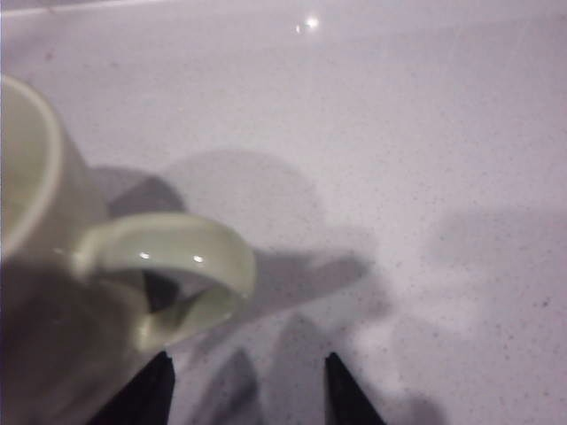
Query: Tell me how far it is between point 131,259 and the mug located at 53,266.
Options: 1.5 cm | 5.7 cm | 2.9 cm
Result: 1.5 cm
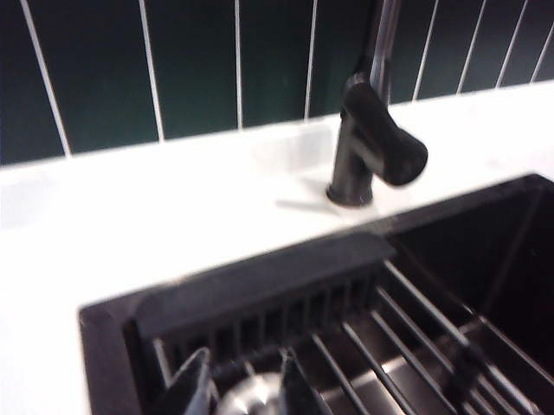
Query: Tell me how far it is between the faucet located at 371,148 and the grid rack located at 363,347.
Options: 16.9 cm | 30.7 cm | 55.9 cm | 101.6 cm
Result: 16.9 cm
